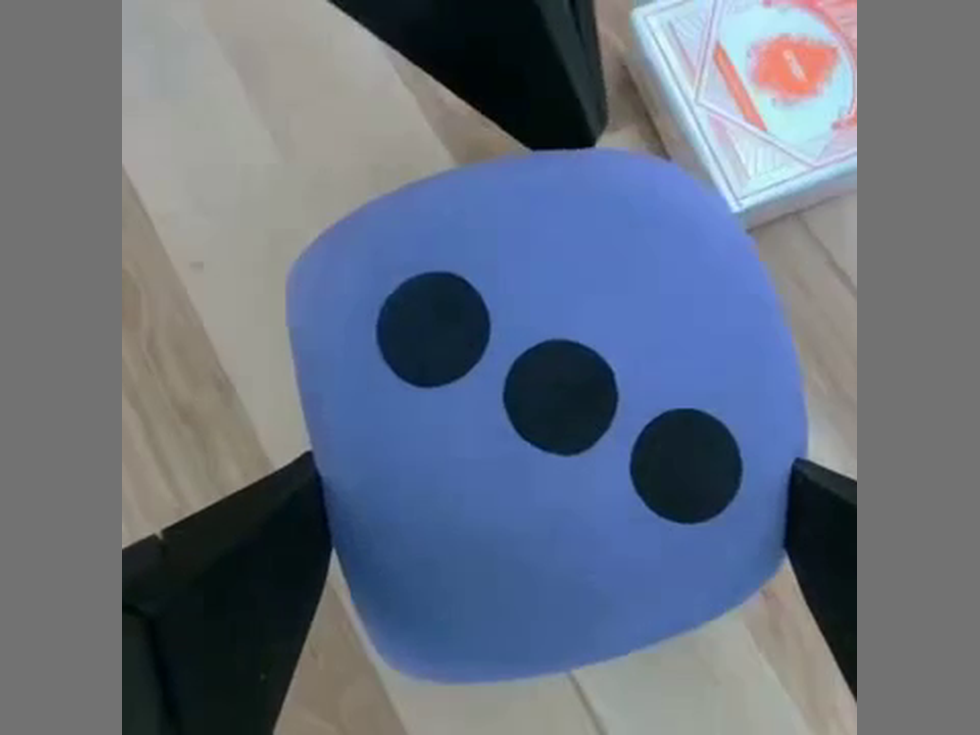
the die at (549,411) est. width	75 mm
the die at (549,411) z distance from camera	97 mm
